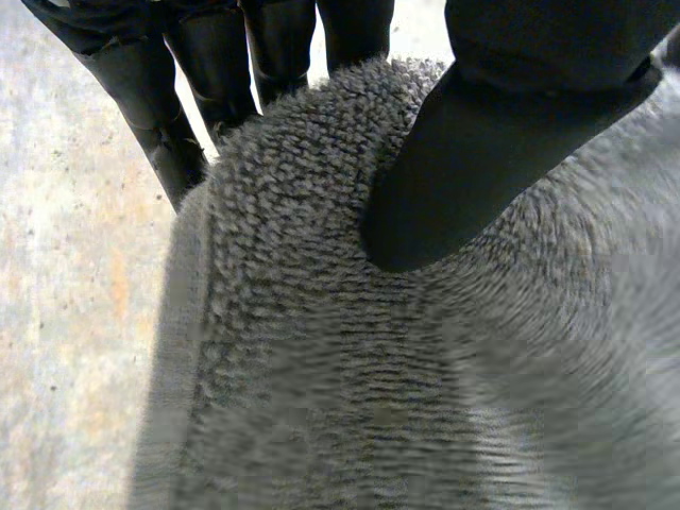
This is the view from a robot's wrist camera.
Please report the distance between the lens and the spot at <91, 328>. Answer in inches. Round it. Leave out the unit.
24
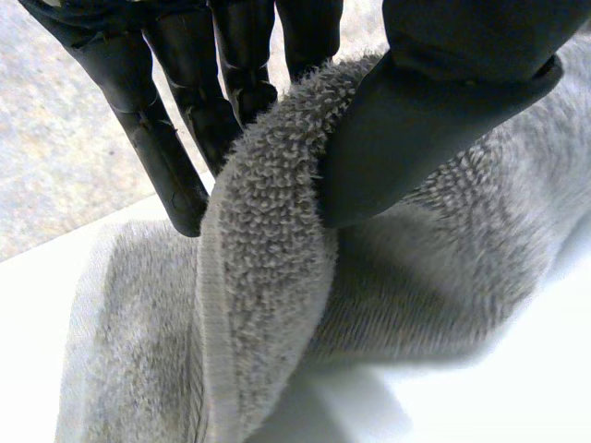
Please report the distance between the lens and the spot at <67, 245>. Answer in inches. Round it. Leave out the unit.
22
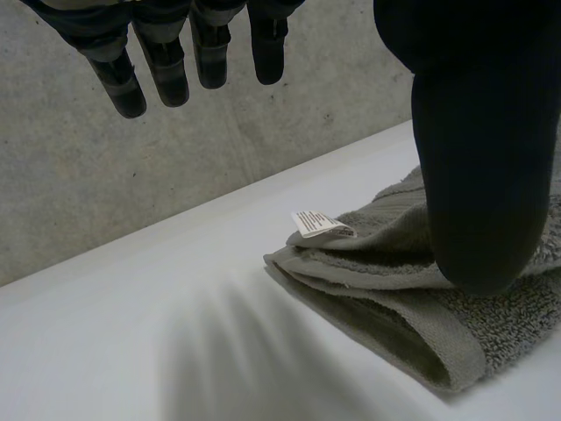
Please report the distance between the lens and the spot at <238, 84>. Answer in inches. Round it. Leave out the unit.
27
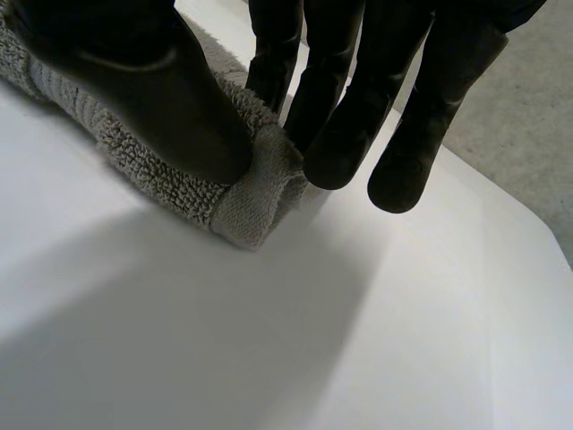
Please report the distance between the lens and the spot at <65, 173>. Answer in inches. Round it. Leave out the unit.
5
